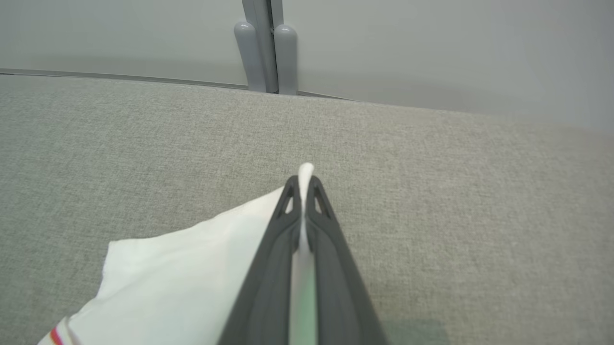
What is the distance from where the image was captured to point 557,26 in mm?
307

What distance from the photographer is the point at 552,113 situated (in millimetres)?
455

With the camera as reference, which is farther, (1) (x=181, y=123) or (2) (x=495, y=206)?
(1) (x=181, y=123)

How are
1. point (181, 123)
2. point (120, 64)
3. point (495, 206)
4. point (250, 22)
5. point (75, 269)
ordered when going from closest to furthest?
point (75, 269) < point (495, 206) < point (181, 123) < point (250, 22) < point (120, 64)

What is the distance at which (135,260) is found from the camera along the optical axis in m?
0.125

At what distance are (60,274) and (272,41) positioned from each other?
17.00 inches

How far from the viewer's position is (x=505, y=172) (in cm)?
16.1

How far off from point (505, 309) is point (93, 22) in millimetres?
676

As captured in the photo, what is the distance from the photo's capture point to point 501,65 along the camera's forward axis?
38.2 centimetres

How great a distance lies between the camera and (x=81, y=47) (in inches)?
18.54

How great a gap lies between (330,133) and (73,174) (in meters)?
0.175

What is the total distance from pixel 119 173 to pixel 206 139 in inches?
2.30

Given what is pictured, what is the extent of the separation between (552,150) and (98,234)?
319mm

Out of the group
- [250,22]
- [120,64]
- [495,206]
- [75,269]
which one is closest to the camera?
[75,269]

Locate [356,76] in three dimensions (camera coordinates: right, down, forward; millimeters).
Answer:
(100, -184, 461)

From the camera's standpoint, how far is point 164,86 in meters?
0.194

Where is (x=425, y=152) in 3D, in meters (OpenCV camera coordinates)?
(0.086, -0.012, 0.167)

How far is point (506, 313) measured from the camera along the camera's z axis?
121 millimetres

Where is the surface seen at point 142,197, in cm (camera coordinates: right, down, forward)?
(-10.0, 1.7, 14.2)

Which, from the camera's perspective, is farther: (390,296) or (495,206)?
(495,206)

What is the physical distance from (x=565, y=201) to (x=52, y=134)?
1.209 feet

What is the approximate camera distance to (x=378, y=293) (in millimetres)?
123

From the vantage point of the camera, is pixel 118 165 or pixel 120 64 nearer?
pixel 118 165
